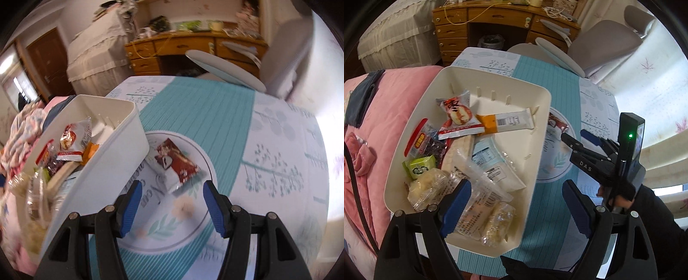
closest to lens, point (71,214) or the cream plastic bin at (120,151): point (71,214)
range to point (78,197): 4.4 in
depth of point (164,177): 7.6 in
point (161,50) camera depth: 33.6 in
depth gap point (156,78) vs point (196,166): 8.1 in
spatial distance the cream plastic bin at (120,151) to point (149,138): 3.7 in
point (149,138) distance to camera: 9.6 in
